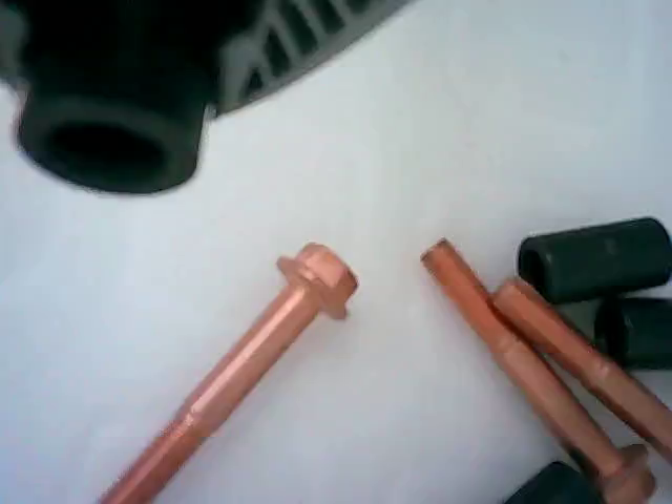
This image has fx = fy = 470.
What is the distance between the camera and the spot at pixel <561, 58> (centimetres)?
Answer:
around 22.3 cm
